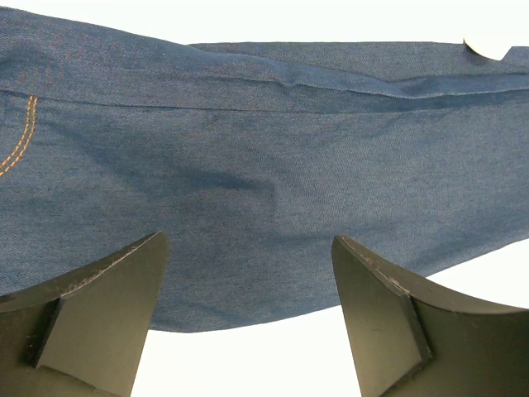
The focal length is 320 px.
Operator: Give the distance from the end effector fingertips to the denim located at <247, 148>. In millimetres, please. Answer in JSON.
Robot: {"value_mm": 121}
